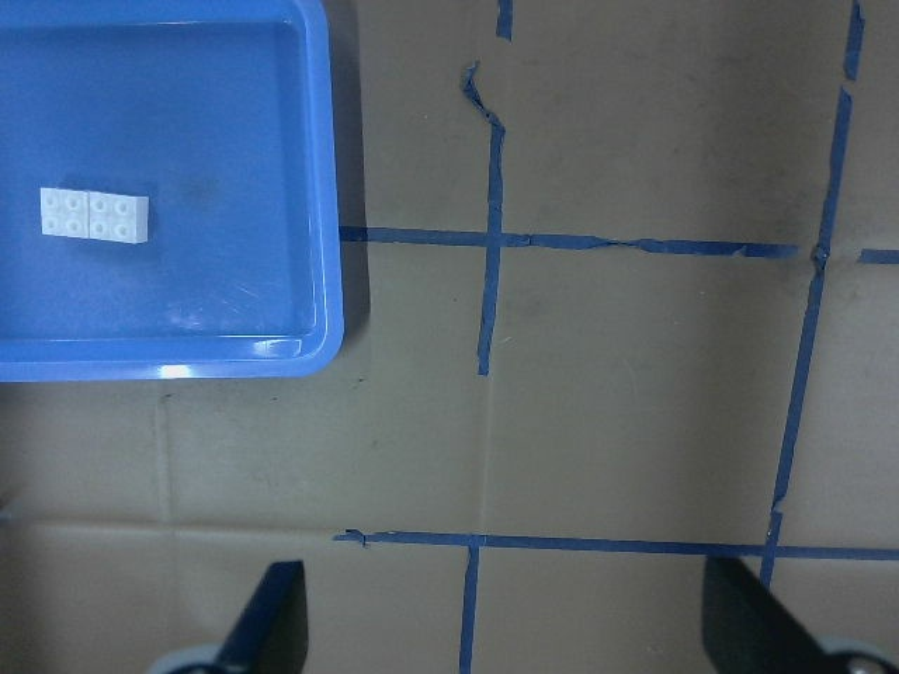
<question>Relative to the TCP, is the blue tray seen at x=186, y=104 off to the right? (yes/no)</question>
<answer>no</answer>
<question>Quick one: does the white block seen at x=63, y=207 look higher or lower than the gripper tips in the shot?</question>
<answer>higher</answer>
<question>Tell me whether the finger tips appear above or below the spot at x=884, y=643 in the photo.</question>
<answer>above</answer>
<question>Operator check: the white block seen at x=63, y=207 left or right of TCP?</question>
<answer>left</answer>
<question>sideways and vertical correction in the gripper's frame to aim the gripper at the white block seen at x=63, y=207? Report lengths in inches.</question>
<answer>left by 11.0 and up by 4.5</answer>
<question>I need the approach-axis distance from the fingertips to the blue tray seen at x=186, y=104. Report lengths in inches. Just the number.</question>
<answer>12.2</answer>
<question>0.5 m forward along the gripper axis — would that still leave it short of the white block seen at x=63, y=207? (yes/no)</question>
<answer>no</answer>
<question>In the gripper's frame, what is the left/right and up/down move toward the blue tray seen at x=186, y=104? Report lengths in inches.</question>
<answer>left by 7.7 and up by 7.3</answer>
